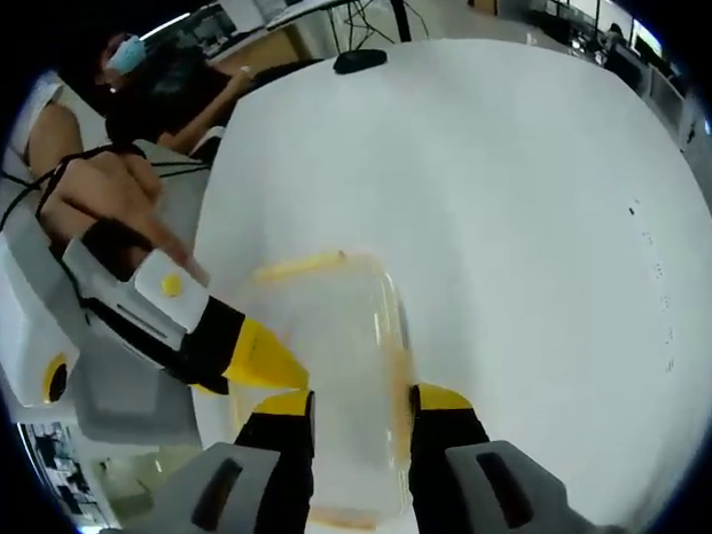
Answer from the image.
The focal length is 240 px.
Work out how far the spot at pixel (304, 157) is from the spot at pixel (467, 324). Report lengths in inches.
10.3 inches
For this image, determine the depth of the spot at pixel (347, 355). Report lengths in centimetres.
19.1 centimetres
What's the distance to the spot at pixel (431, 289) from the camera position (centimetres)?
19.1 centimetres
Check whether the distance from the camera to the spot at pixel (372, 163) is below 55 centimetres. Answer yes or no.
yes
